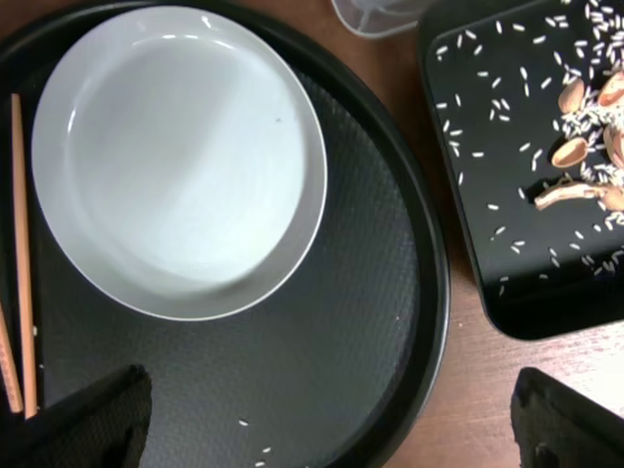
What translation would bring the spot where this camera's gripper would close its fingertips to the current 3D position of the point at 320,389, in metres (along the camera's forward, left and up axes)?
(0.195, -0.002, -0.072)

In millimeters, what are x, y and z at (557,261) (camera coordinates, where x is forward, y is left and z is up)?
(251, -150, -17)

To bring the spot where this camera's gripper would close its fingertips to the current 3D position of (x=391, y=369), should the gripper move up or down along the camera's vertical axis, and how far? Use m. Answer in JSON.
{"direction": "down", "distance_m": 0.056}

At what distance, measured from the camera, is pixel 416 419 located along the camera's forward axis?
0.26 m

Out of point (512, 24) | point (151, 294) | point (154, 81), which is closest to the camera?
point (512, 24)

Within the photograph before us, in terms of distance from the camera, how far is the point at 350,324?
0.912 ft

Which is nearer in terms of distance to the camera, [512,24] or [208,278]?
[512,24]

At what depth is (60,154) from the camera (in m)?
0.28

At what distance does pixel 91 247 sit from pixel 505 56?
11.21 inches

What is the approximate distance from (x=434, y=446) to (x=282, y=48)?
10.94 inches

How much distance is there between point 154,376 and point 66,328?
73mm

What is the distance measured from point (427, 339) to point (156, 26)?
250mm

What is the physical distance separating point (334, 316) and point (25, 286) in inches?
8.68

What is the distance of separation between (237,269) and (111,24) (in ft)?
0.54

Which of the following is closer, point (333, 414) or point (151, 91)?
point (151, 91)

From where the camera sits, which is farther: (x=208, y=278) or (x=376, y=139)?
(x=208, y=278)

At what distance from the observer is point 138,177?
28.2 cm

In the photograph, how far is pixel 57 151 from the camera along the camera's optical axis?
0.28 meters

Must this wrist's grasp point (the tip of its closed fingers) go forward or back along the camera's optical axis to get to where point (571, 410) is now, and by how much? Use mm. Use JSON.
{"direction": "back", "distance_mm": 24}

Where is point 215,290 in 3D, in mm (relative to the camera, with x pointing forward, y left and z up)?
(286, 64, -38)

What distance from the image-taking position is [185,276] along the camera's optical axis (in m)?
0.29

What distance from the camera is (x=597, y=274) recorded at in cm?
24.9

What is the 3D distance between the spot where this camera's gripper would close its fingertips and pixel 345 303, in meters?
0.18

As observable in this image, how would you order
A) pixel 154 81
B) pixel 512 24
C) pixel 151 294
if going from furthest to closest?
pixel 151 294, pixel 154 81, pixel 512 24

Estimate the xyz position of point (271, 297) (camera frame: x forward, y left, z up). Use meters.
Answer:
(0.283, 0.027, -0.042)

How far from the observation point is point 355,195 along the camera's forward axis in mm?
263

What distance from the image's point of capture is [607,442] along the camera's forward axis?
0.06 meters
